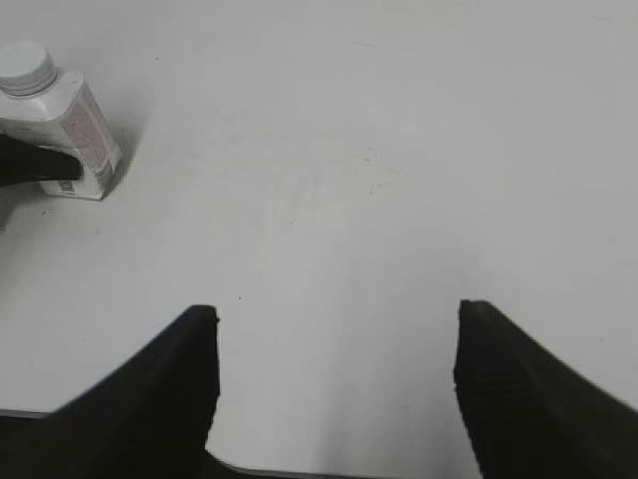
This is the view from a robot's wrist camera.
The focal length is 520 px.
**Question:** Is the cap located on the left relative to the gripper in this image? Write 1 for yes and 0 for no.
**Answer:** 1

**Question:** what sideways move puts the gripper in line with the bottle?
**Answer:** That's 20.1 centimeters left.

**Question:** in gripper frame, up/down to the cap?
**Answer:** Should be 2.8 centimeters up.

**Question:** how far till the fingertips are even with the bottle
**Answer:** 28.5 centimeters ahead.

